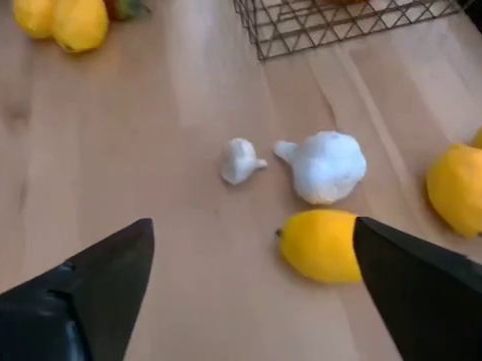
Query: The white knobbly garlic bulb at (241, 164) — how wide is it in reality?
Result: about 0.034 metres
